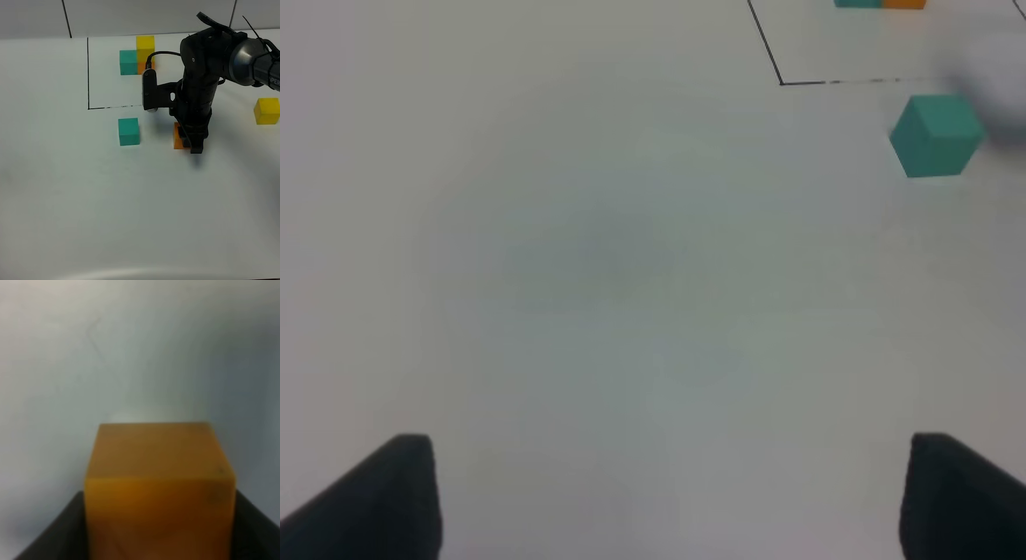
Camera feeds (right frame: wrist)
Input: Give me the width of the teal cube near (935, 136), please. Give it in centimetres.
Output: 6.3
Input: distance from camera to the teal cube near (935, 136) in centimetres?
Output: 46.8
